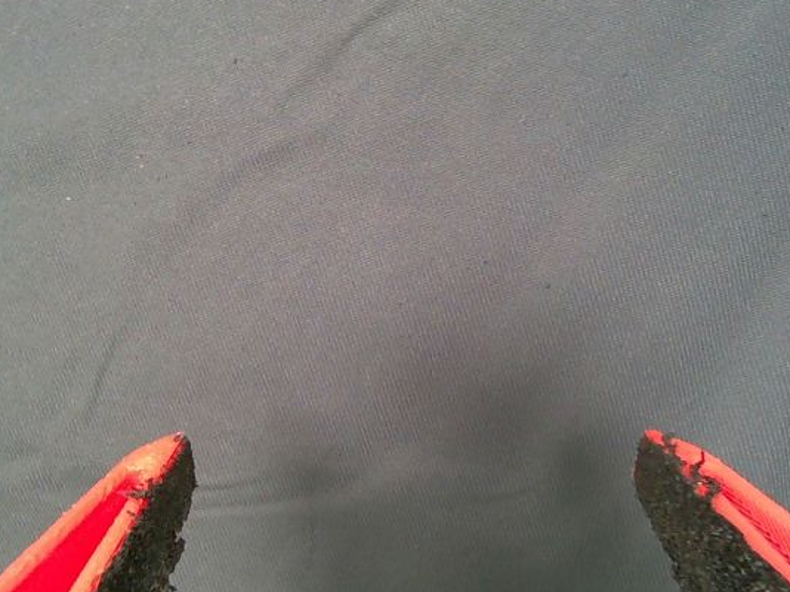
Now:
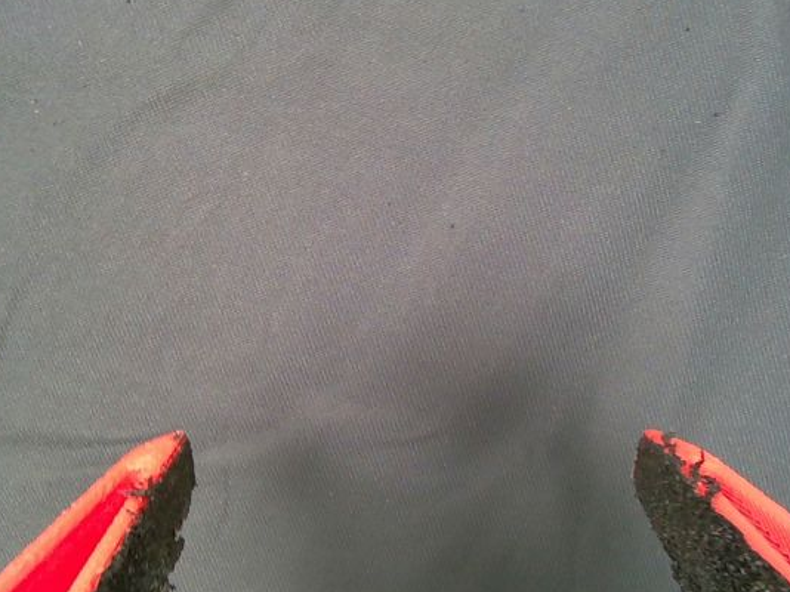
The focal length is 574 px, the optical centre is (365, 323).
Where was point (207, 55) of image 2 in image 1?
[310, 114]
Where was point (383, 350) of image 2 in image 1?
[474, 406]
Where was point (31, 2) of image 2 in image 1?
[141, 62]
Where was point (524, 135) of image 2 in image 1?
[623, 198]
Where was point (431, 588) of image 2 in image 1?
out of view
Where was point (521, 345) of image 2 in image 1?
[613, 406]
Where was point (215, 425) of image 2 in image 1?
[303, 475]
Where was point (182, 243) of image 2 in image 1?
[278, 296]
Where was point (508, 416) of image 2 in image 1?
[597, 476]
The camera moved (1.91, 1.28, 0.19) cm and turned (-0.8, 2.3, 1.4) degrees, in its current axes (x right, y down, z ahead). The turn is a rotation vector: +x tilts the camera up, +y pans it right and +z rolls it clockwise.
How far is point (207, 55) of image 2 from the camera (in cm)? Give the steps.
Same point in image 1: (310, 114)
Lens distortion: small
Corrected for the turn = (310, 114) rotated by (0.8, -2.3, -1.4) degrees = (281, 106)
Shift in x = 281 - 207 = 74 px
Pixels from centre = 281 - 365 = -84 px
Depth = (focal length × move right - pixels from centre × move ahead) / shift = (574 × 1.91 - (-84) × 0.19) / 74 = (1096.34 - (-15.96)) / 74 = 1112.3 / 74 = 15.0 cm
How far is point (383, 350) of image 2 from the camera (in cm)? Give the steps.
Same point in image 1: (474, 406)
Lens distortion: small
Corrected for the turn = (474, 406) rotated by (0.8, -2.3, -1.4) degrees = (452, 395)
Shift in x = 452 - 383 = 69 px
Pixels from centre = 452 - 365 = 87 px
Depth = (focal length × move right - pixels from centre × move ahead) / shift = (574 × 1.91 - 87 × 0.19) / 69 = (1096.34 - 16.53) / 69 = 1079.81 / 69 = 15.6 cm
